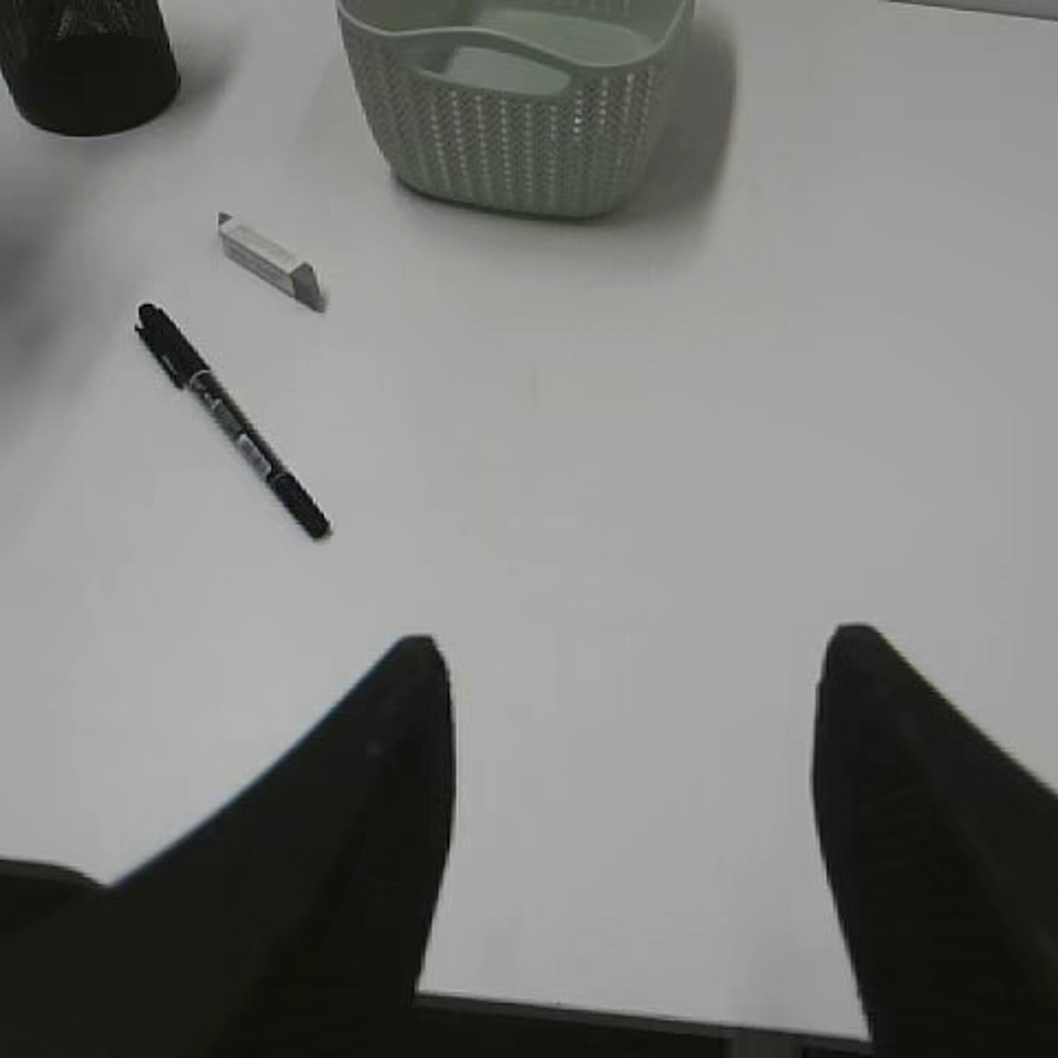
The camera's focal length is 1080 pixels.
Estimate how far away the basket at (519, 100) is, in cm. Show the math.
Physical span ≈ 13.2 cm
Opposite edges: (364, 110), (666, 110)
Span in pixels = 666 - 364 = 302 px
Distance from the camera = focal length × physical span / span in pixels = 1080 × 13.2 / 302 = 47.2 cm
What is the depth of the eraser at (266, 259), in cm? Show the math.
Physical span ≈ 5.3 cm
Opposite edges: (219, 230), (322, 294)
Span in pixels = √((322 - 219)² + (294 - 230)²) = 121 px
Distance from the camera = focal length × physical span / span in pixels = 1080 × 5.3 / 121 = 47.3 cm
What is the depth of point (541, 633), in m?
0.378
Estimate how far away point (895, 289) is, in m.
0.499
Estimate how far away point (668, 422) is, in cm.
44.0
